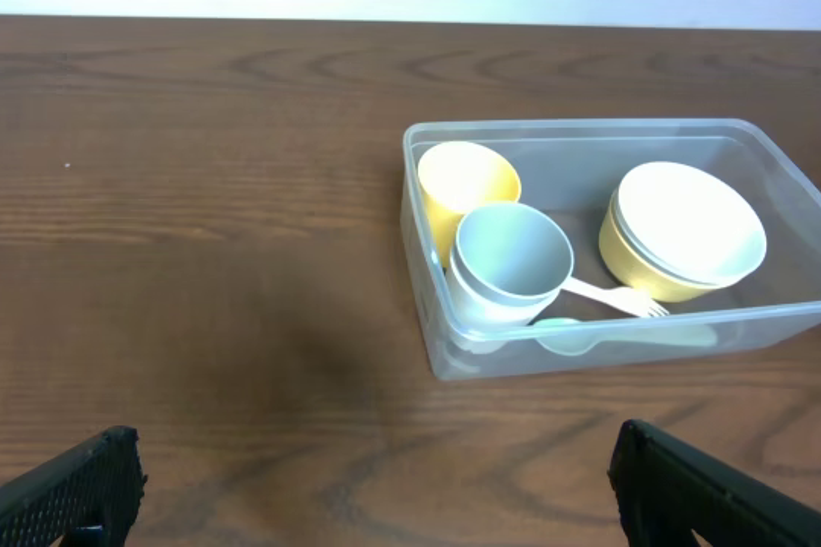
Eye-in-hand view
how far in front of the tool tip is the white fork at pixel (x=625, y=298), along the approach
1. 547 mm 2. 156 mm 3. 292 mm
3
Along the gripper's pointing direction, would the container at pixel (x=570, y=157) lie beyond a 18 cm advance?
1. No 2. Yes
2
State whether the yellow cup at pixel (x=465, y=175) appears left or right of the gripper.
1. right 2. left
1
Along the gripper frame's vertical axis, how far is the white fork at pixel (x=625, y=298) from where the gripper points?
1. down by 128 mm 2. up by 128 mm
1
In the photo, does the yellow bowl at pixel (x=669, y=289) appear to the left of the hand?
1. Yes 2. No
2
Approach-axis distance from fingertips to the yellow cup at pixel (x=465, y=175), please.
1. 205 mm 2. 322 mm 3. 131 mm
2
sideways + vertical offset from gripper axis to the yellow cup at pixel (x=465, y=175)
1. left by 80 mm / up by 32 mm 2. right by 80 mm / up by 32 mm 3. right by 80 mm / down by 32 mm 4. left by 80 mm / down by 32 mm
3
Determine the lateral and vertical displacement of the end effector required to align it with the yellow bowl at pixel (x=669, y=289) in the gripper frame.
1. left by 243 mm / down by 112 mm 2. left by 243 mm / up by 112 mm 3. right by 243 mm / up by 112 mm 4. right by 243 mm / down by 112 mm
4
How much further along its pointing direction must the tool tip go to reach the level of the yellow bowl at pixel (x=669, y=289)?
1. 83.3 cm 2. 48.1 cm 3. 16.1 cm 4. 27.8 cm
4
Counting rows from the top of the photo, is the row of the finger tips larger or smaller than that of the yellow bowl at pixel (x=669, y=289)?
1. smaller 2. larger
2
